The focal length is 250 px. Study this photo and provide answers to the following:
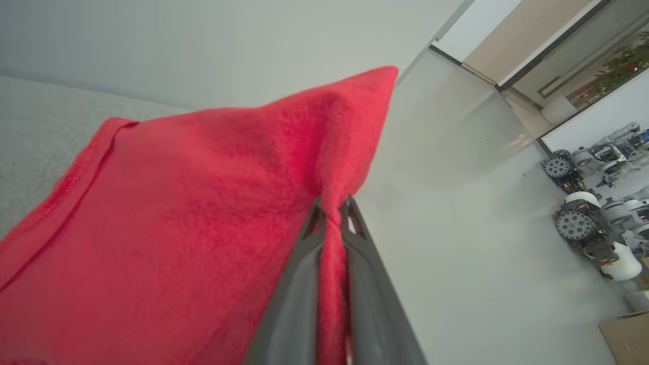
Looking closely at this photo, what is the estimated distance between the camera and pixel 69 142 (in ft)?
0.699

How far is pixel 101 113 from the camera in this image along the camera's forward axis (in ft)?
0.805

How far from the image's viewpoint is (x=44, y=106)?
221 millimetres

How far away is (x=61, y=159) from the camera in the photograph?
201mm

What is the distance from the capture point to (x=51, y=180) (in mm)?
190
